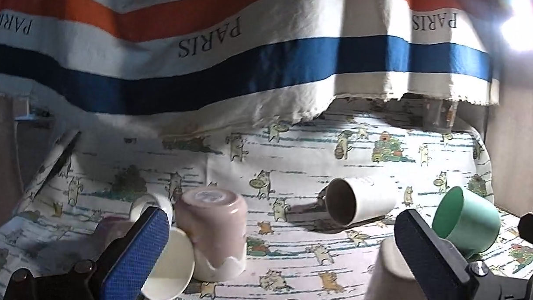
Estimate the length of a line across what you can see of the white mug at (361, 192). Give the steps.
Real size ≈ 7.0 cm
Opposite edges: (361, 177), (361, 221)
Size in pixels = 221 - 177 = 44 px
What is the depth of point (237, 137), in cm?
46.5
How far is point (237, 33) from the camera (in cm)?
37.8
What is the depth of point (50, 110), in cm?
38.2
